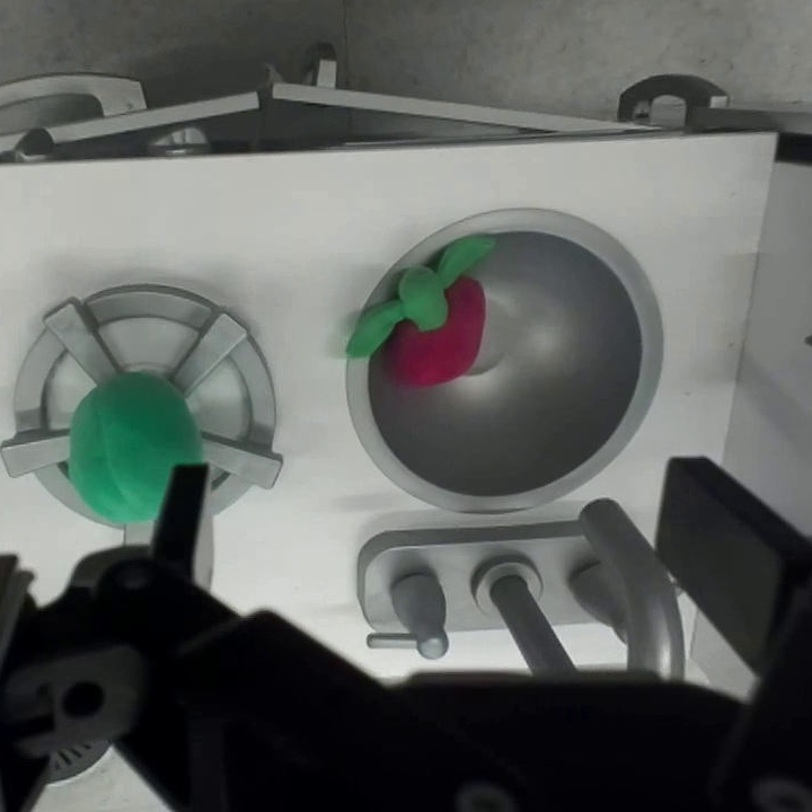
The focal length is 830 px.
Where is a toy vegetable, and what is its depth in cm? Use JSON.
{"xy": [444, 338], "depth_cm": 40.4}
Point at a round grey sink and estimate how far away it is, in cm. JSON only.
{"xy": [552, 441], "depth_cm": 43.6}
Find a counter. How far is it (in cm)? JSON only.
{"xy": [246, 227], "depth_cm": 39.1}
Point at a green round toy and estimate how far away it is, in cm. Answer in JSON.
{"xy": [134, 446], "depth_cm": 34.4}
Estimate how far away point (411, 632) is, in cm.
41.5
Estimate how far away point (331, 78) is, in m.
0.469
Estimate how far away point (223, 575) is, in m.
0.456
